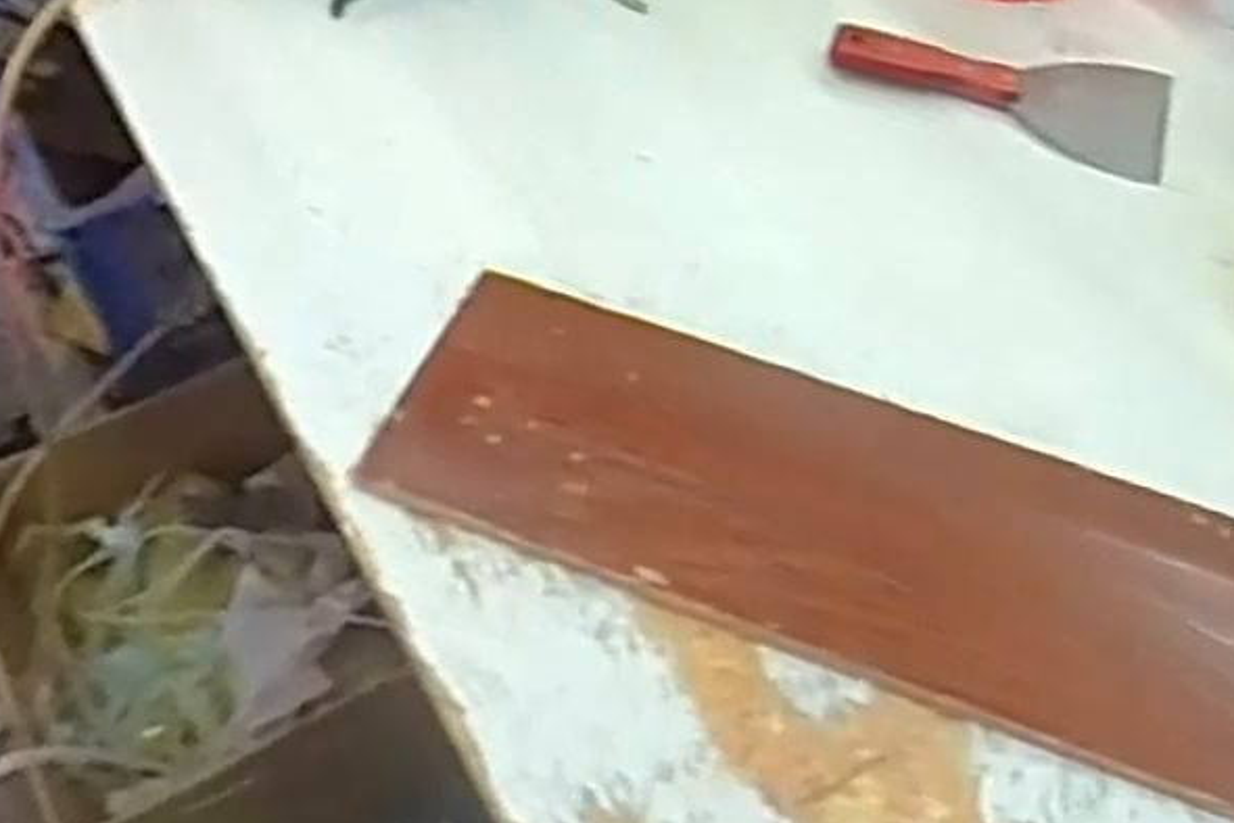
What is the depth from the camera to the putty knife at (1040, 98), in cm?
95.3
